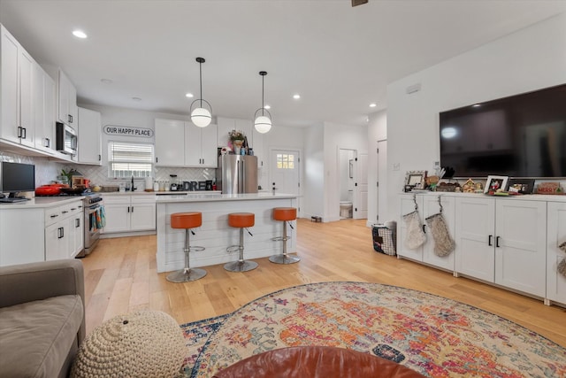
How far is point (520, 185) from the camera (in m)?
2.738
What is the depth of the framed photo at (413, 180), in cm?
389.0
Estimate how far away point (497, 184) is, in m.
2.850
